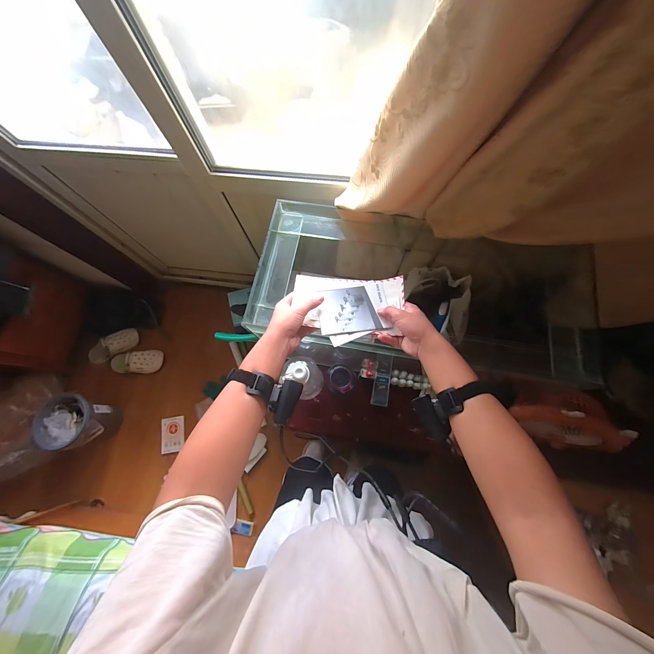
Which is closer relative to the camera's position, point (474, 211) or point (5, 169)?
point (474, 211)

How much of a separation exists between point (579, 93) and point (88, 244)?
177.6 cm

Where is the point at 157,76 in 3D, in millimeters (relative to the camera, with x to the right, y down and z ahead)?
(-343, -507, 563)

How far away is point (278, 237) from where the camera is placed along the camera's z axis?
72.2 centimetres

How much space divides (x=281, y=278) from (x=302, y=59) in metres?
1.844

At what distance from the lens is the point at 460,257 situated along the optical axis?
83.1 centimetres

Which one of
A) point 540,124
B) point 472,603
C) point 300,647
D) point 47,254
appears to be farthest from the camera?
point 47,254

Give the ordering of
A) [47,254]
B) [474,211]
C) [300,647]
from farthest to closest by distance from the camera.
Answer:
[47,254] → [474,211] → [300,647]

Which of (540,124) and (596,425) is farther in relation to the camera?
(596,425)

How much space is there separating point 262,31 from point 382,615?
8.234 ft

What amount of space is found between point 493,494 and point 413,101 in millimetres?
507

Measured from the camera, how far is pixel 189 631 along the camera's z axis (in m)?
0.222

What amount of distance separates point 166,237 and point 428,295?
3.992ft

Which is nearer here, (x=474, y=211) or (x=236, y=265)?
(x=474, y=211)

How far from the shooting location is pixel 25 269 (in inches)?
44.22

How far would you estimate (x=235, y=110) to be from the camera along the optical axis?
196.4cm

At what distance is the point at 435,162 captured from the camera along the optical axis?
1.400ft

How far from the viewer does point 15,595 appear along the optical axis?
0.888 m

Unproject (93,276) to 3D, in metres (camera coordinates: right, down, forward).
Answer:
(-1.185, -0.254, 1.413)

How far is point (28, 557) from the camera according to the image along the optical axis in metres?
0.935

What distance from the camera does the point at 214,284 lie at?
4.986 ft

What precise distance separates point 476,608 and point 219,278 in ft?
4.983

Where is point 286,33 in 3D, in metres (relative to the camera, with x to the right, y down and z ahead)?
(-0.240, -1.745, 1.651)
